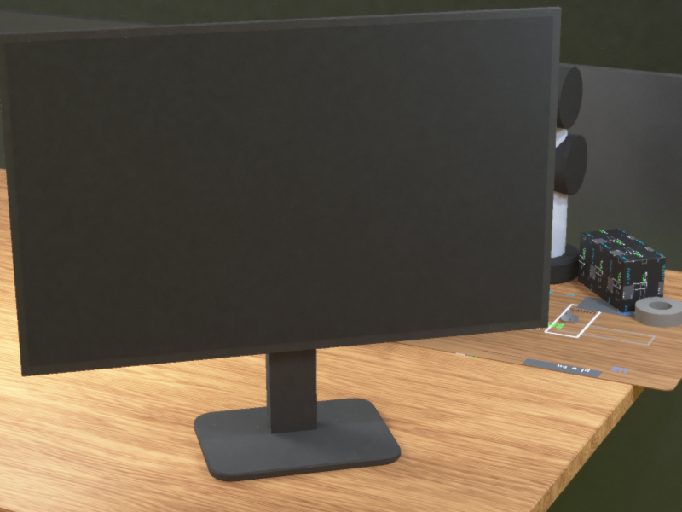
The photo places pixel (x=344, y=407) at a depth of 6.2 feet.
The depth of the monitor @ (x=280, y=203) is 5.7 feet.
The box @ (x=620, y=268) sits 7.2 feet from the camera.
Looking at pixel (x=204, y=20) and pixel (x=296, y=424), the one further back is pixel (x=204, y=20).
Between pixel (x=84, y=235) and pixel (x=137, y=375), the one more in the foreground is pixel (x=84, y=235).
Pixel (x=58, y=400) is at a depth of 6.4 feet.
